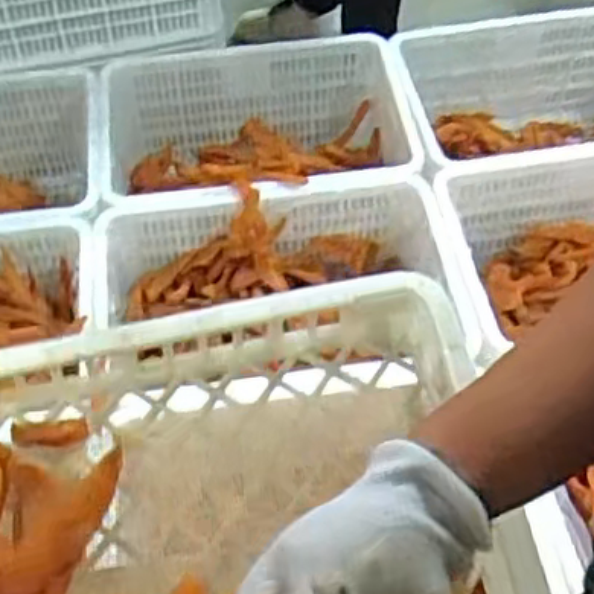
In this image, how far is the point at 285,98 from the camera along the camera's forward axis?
1734 millimetres

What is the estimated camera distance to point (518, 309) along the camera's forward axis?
1486 millimetres

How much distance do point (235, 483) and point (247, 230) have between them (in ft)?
2.985

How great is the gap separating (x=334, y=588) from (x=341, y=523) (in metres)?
0.032

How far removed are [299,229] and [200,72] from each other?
1.297ft

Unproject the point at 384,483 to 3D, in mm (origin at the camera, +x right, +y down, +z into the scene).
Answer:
(37, 78, 403)

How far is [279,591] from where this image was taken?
38.7cm

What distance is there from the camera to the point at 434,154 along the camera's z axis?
4.860 ft

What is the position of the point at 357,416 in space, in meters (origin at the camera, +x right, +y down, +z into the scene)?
(0.037, 0.073, 0.585)

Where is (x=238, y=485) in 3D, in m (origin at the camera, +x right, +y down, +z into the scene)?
(-0.036, 0.112, 0.570)

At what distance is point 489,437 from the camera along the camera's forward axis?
16.24 inches

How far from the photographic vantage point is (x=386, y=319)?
24.12 inches

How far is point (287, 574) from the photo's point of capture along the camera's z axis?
15.35 inches

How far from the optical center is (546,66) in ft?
5.793

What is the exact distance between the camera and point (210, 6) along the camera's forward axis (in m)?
1.671

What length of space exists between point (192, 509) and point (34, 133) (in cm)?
134.3

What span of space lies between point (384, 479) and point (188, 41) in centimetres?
141.5
